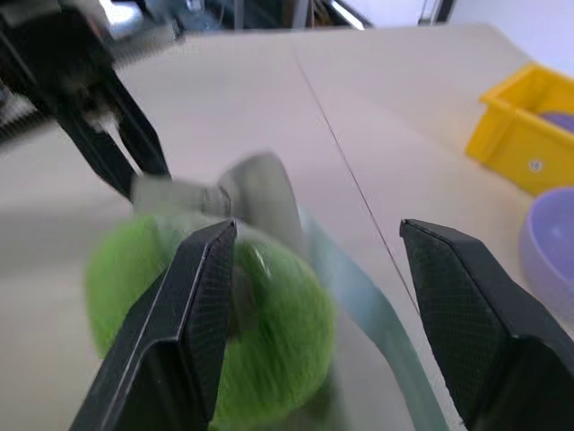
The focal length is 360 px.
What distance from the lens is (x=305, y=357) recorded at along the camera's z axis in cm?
9.3

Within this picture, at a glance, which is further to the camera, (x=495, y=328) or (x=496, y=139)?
(x=496, y=139)

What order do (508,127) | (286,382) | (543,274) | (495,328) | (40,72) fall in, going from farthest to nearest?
1. (508,127)
2. (543,274)
3. (40,72)
4. (286,382)
5. (495,328)

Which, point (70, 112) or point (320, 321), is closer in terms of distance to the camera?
point (320, 321)

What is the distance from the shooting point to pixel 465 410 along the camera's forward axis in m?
0.067

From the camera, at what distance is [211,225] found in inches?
4.14

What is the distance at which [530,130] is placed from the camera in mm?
370

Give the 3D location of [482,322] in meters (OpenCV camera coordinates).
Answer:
(0.035, 0.019, 0.062)

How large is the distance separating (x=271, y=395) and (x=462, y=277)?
58mm

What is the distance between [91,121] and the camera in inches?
7.01

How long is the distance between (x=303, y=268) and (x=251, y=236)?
1.8cm

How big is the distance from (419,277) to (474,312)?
2.9 cm

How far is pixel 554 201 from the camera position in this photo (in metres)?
0.328

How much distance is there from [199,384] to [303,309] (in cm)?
3.8

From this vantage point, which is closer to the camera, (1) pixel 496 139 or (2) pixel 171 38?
(2) pixel 171 38

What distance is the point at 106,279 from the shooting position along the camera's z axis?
100 millimetres

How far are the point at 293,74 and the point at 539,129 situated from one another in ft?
1.077

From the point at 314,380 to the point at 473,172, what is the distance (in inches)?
15.43

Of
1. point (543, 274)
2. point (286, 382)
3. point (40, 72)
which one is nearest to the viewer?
point (286, 382)

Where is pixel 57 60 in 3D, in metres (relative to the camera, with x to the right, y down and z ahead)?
(-0.100, -0.069, 0.157)

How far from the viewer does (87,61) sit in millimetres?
163

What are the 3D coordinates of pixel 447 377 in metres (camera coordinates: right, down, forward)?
(0.035, 0.035, 0.075)

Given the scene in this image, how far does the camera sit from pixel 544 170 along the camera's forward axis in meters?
0.372
